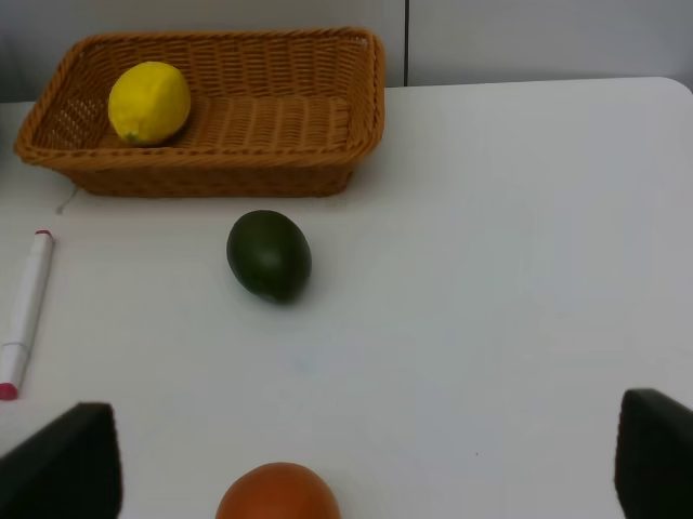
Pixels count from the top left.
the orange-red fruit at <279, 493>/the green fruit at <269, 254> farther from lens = the green fruit
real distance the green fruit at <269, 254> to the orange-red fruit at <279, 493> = 17.6 cm
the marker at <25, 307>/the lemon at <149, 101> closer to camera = the marker
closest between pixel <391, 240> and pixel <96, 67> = pixel <391, 240>
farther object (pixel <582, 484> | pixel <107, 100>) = pixel <107, 100>
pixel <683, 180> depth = 57.4 cm
